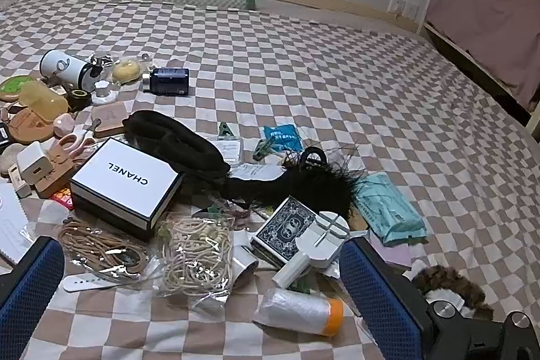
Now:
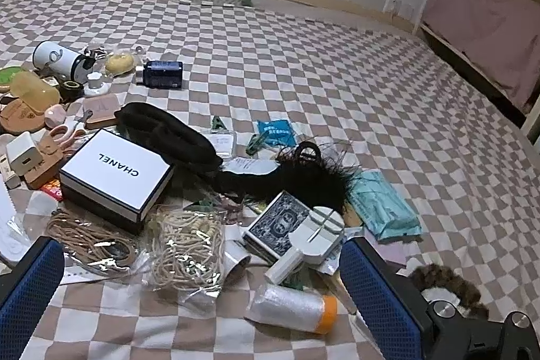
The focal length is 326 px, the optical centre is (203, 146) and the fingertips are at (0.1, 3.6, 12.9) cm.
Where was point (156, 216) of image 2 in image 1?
[165, 224]
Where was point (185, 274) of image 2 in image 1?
[195, 280]
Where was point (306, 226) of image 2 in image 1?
[312, 230]
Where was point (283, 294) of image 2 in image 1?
[290, 298]
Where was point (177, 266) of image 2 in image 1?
[187, 272]
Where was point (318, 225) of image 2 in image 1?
[324, 229]
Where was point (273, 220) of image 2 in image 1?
[280, 225]
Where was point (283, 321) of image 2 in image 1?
[291, 324]
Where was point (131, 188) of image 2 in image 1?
[140, 196]
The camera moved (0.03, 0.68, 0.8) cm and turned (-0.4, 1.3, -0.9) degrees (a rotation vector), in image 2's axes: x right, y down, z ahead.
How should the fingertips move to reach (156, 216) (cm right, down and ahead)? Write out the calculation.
Same point in image 1: (165, 224)
Lens distortion: small
Without the rotation = (165, 224) rotated by (0.4, -1.3, 0.9) degrees = (156, 221)
Disparity in y = 221 - 216 = 5 px, too small to triangulate
Depth ≈ 34.5 cm
Right of the camera ≈ -5.1 cm
Down from the camera ≈ 7.7 cm
Offset = (right, down, depth) - fingertips = (-5.1, 7.7, 34.5) - (0.1, 3.6, 12.9) = (-5.2, 4.1, 21.6) cm
If I closed now, would that point be between the fingertips? no
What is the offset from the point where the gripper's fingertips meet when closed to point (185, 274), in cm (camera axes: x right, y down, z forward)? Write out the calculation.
Same point in image 1: (195, 280)
Lens distortion: small
Without the rotation = (195, 280) rotated by (0.4, -1.3, 0.9) degrees = (186, 277)
Disparity in y = 277 - 274 = 3 px, too small to triangulate
Depth ≈ 29.2 cm
Right of the camera ≈ -1.7 cm
Down from the camera ≈ 12.2 cm
Offset = (right, down, depth) - fingertips = (-1.7, 12.2, 29.2) - (0.1, 3.6, 12.9) = (-1.8, 8.6, 16.3) cm
If I closed now, would that point be between the fingertips? no
